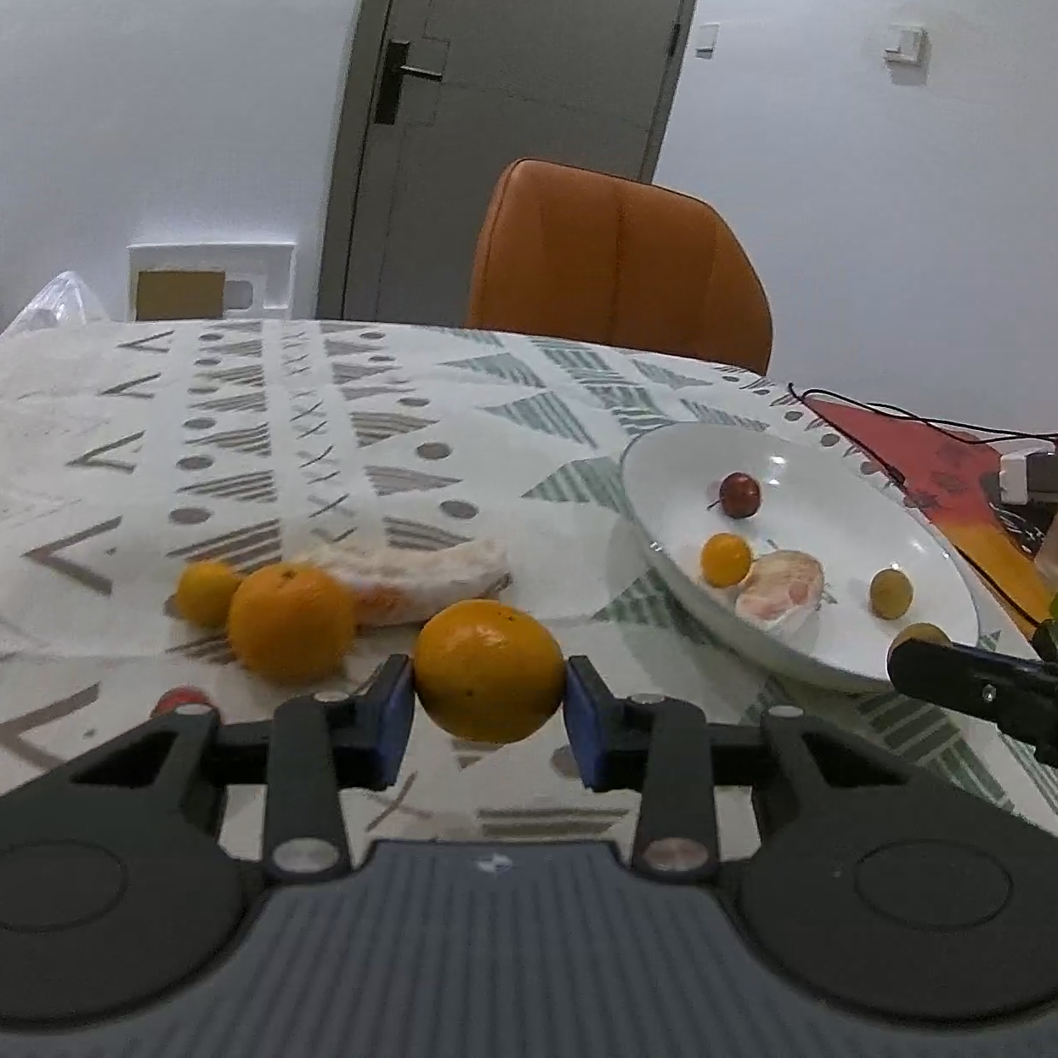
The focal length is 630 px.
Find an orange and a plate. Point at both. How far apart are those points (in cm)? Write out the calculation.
Orange: pixel (487, 664), depth ≈ 13.0 cm
Plate: pixel (817, 507), depth ≈ 34.9 cm
Difference in the image plane ≈ 20.2 cm
Depth difference = 34.9 - 13.0 = 21.9 cm
Total distance = sqrt(difference in the image plane^2 + depth difference^2) = sqrt(20.2^2 + 21.9^2) = 29.8 cm
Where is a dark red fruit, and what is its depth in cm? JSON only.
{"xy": [737, 495], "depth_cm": 33.0}
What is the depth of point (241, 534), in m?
0.249
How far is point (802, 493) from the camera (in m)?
0.353
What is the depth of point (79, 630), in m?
0.193
